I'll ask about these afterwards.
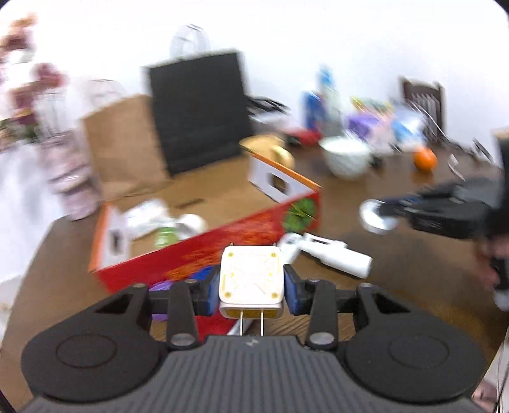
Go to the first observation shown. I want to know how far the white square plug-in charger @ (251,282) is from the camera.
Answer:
125 mm
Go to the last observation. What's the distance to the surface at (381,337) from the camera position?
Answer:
55 mm
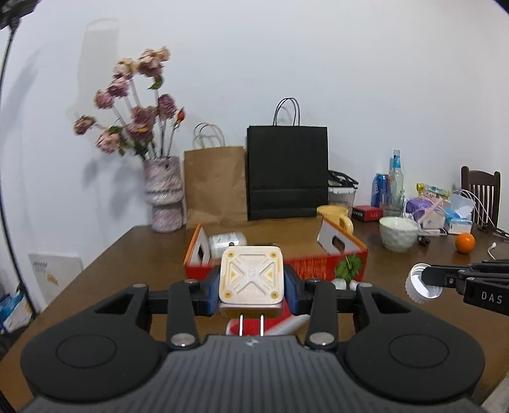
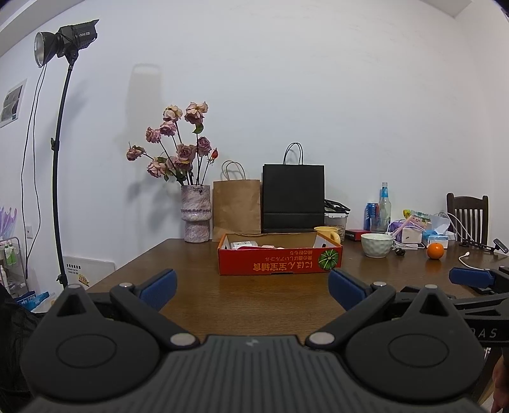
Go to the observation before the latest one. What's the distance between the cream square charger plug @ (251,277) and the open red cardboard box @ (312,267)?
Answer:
294 mm
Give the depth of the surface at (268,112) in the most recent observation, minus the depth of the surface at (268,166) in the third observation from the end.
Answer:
567 mm
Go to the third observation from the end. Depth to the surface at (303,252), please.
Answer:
325 mm
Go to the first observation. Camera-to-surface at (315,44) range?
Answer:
676 mm
